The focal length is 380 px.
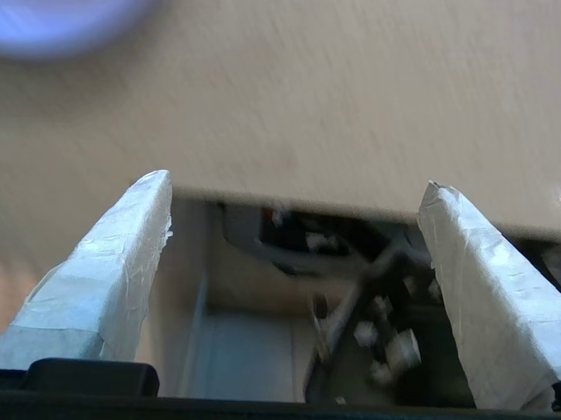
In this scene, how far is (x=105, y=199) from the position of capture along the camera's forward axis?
260 millimetres

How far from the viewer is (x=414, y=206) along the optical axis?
0.275 metres

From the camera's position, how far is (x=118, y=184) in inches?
10.02

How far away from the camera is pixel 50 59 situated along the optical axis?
206 mm
